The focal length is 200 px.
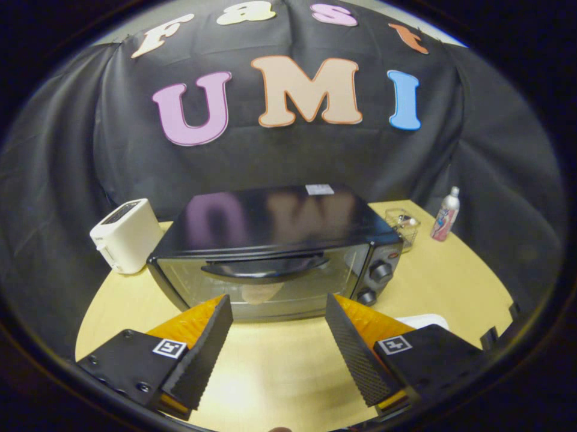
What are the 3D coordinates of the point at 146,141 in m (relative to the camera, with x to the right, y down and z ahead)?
(-0.506, -0.319, 0.525)

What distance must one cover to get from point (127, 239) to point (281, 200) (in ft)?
1.258

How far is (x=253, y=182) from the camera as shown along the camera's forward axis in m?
0.652

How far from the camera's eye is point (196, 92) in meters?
0.465

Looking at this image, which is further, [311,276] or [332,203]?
[332,203]

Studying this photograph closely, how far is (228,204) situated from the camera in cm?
30.5

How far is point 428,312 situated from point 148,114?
40.11 inches

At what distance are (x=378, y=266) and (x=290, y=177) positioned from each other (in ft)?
1.621

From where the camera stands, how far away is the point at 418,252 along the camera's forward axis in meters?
0.432

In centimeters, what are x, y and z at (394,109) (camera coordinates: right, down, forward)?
(38.8, -44.9, 53.7)

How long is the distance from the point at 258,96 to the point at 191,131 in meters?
0.252

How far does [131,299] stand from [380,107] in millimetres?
972

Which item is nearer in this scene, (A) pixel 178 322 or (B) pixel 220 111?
(A) pixel 178 322

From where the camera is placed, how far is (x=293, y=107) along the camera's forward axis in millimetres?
524

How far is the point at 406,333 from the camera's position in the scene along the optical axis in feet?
0.210

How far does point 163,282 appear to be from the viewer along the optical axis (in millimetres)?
201

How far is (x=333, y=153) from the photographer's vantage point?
0.619 metres

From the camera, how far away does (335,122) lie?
1.838 ft

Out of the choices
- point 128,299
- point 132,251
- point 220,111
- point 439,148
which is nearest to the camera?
point 128,299

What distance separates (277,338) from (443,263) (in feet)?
1.456

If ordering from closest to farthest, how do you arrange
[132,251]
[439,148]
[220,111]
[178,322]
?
[178,322] → [132,251] → [220,111] → [439,148]

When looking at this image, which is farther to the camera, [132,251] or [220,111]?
[220,111]

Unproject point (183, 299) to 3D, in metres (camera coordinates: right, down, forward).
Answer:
(-0.150, 0.136, 0.228)
